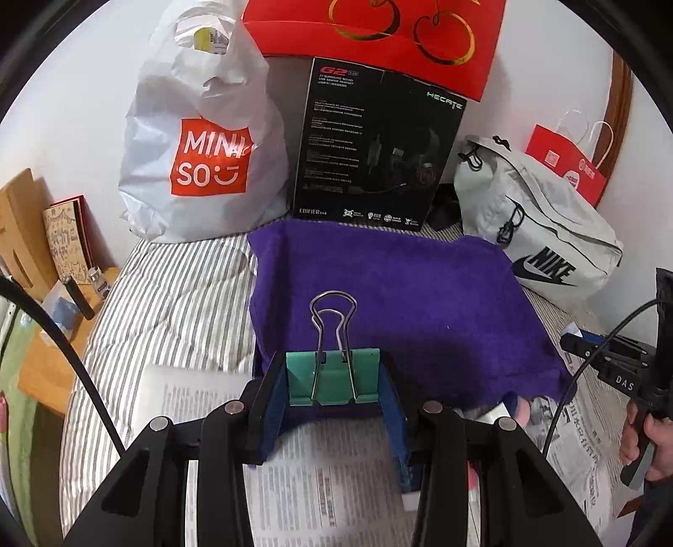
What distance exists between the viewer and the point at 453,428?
2.45 inches

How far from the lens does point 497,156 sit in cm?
28.7

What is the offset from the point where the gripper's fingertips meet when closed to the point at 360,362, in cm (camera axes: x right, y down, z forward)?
(1.2, -0.5, -2.1)

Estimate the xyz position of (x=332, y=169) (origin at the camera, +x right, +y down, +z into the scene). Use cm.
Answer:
(-0.1, -16.4, 31.8)

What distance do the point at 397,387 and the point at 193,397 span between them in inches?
6.70

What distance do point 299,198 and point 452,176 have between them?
30.6 centimetres

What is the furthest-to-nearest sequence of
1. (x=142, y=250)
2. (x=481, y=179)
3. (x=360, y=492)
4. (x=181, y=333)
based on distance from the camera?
(x=481, y=179) > (x=142, y=250) > (x=181, y=333) > (x=360, y=492)

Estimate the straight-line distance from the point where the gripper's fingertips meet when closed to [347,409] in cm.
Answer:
8.9

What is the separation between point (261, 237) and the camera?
278 mm

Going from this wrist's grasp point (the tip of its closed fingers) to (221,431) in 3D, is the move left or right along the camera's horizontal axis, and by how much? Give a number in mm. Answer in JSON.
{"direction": "left", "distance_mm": 31}

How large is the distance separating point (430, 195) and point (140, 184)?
404mm

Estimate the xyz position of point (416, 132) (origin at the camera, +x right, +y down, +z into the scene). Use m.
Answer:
(0.112, -0.213, 0.282)

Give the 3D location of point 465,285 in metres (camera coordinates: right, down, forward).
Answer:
(0.181, -0.009, 0.321)

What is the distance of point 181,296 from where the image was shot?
0.246m

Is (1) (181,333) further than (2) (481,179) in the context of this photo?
No

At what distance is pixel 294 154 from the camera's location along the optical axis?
32.0 cm

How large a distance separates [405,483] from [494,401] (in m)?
0.129

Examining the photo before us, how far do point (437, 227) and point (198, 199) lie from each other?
384mm

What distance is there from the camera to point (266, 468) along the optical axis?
15.2 cm

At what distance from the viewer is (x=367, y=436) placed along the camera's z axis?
182 millimetres

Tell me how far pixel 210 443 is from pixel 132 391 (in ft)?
0.608

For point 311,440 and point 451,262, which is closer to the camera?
point 311,440

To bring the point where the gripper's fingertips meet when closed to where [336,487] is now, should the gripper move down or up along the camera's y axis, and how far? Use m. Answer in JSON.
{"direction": "down", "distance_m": 0.108}

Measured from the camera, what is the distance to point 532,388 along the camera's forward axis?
21.4cm

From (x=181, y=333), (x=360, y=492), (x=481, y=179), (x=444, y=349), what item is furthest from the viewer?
(x=481, y=179)

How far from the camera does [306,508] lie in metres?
0.135

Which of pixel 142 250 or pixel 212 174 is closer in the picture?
pixel 212 174
